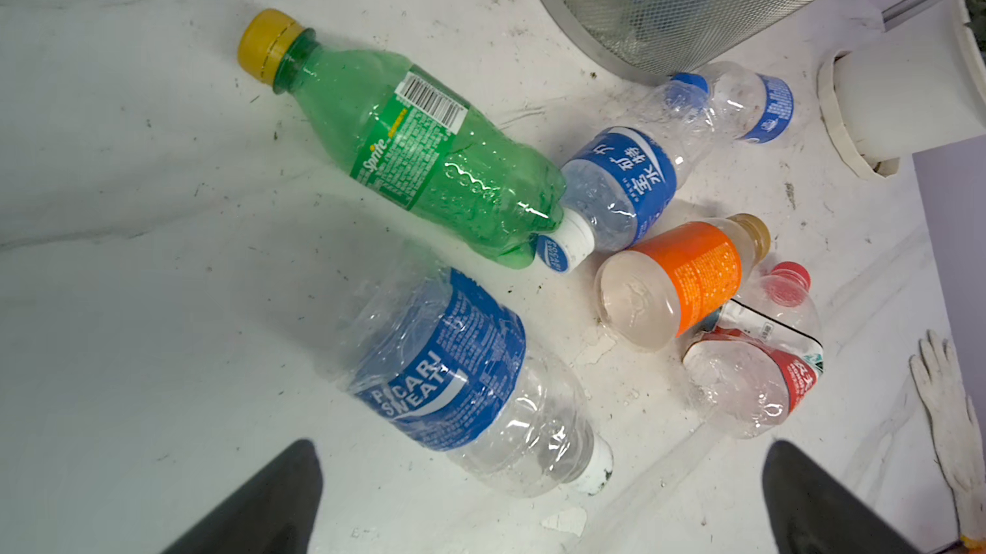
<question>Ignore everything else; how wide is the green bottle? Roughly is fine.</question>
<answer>56 millimeters</answer>
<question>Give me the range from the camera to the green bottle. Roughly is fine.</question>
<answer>193 millimeters</answer>
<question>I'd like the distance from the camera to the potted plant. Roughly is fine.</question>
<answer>431 millimeters</answer>
